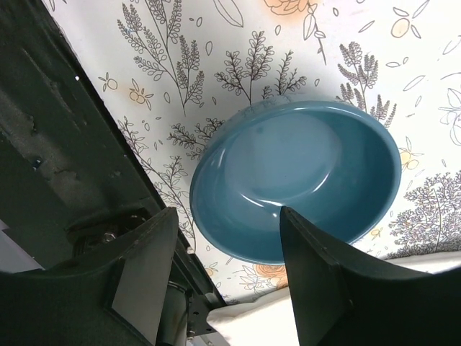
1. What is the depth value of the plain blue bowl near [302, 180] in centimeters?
Roughly 19.7 centimeters.
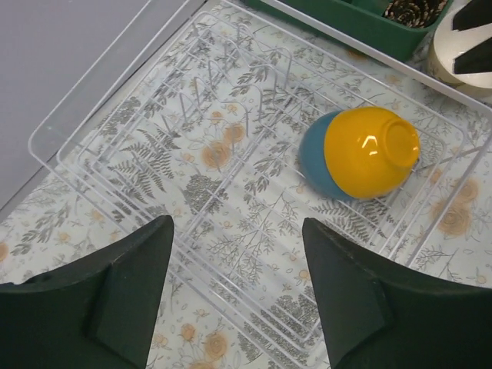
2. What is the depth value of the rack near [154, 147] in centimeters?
Roughly 44.8 centimeters.
